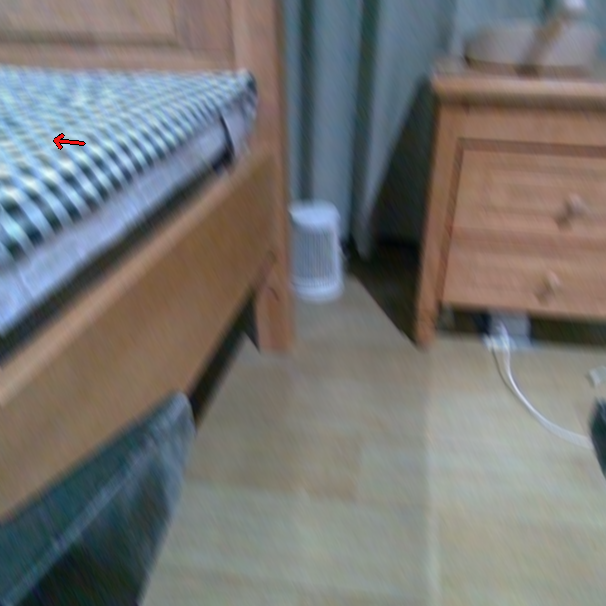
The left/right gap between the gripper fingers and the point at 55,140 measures 22 centimeters left.
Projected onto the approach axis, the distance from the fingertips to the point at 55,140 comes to 30 centimeters.
